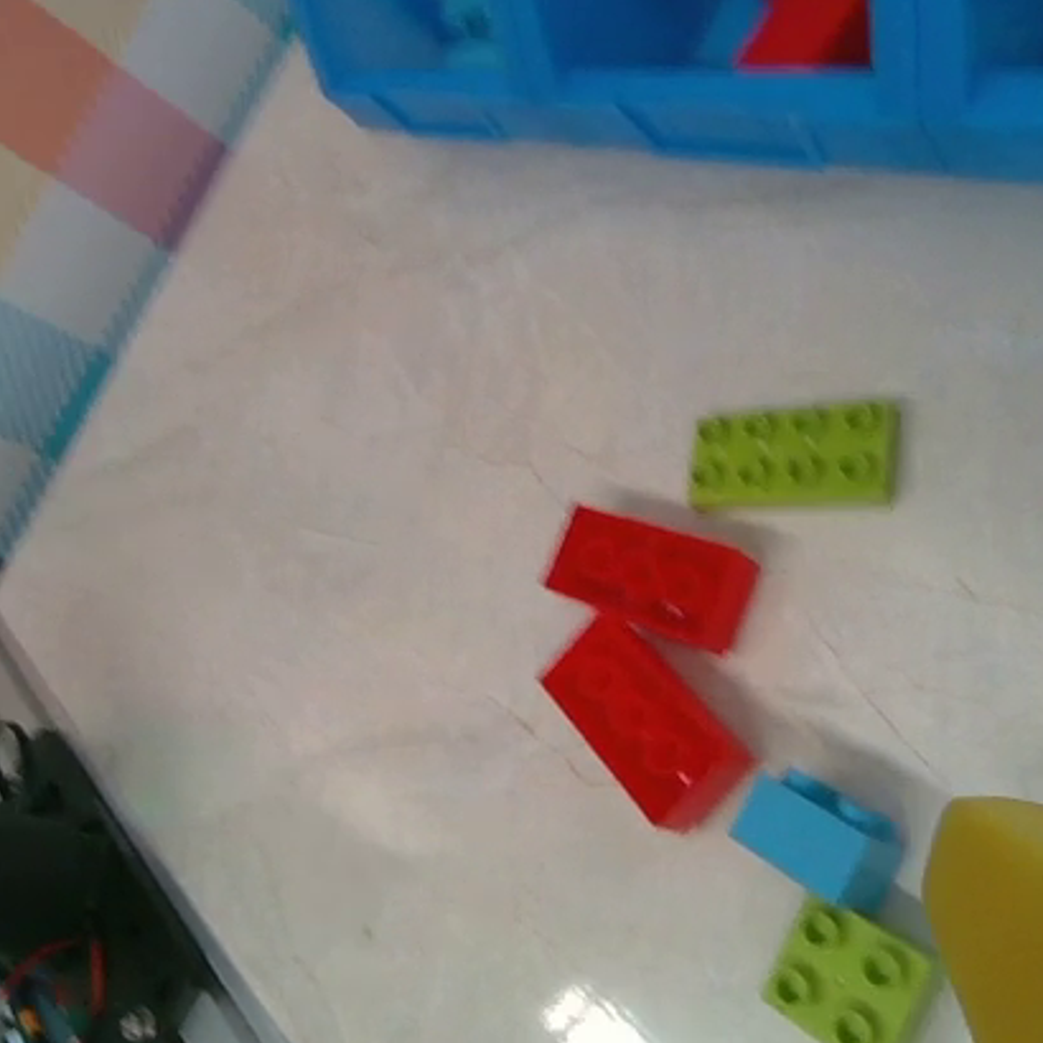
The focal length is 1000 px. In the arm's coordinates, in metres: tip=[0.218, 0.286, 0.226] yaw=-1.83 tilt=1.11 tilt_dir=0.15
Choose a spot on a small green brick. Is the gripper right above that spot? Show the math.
Small green brick: at (853, 988)
Going straight down, the gripper lands at: (983, 956)
Offset right in the picture ≈ -0.026 m
Offset up in the picture ≈ -0.006 m
Picture right, in the arm's axes = (cos(yaw), sin(yaw)) = (cos(-1.83), sin(-1.83)) = (-0.256, -0.967)
Picture up, in the arm's axes = (-sin(yaw), cos(yaw)) = (0.967, -0.256)
Move = offset right * picture right + offset up * picture up = -0.026 * (-0.256, -0.967) + (-0.006) * (0.967, -0.256) = (0.001, 0.027) m
Target = tip + move = (0.218, 0.286) + (0.001, 0.027) = (0.219, 0.313) m
Length of the move = sqrt(0.001^2 + 0.027^2) = 0.027 m
Lined up (within 0.02 m)? 0.027 >= 0.02, so no
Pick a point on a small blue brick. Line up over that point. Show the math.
Small blue brick: at (812, 840)
Going straight down, the gripper lands at: (983, 956)
Offset right in the picture ≈ -0.026 m
Offset up in the picture ≈ 0.026 m
Picture right, in the arm's axes = (cos(yaw), sin(yaw)) = (cos(-1.83), sin(-1.83)) = (-0.256, -0.967)
Picture up, in the arm's axes = (-sin(yaw), cos(yaw)) = (0.967, -0.256)
Move = offset right * picture right + offset up * picture up = -0.026 * (-0.256, -0.967) + 0.026 * (0.967, -0.256) = (0.032, 0.018) m
Target = tip + move = (0.218, 0.286) + (0.032, 0.018) = (0.250, 0.304) m
Length of the move = sqrt(0.032^2 + 0.018^2) = 0.037 m
Already lined up (within 0.02 m)? 0.037 >= 0.02, so no
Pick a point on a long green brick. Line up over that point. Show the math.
Long green brick: at (792, 456)
Going straight down, the gripper lands at: (983, 956)
Offset right in the picture ≈ -0.016 m
Offset up in the picture ≈ 0.142 m
Picture right, in the arm's axes = (cos(yaw), sin(yaw)) = (cos(-1.83), sin(-1.83)) = (-0.256, -0.967)
Picture up, in the arm's axes = (-sin(yaw), cos(yaw)) = (0.967, -0.256)
Move = offset right * picture right + offset up * picture up = -0.016 * (-0.256, -0.967) + 0.142 * (0.967, -0.256) = (0.141, -0.021) m
Target = tip + move = (0.218, 0.286) + (0.141, -0.021) = (0.359, 0.265) m
Length of the move = sqrt(0.141^2 + (-0.021)^2) = 0.143 m
Already lined up (within 0.02 m)? 0.143 >= 0.02, so no
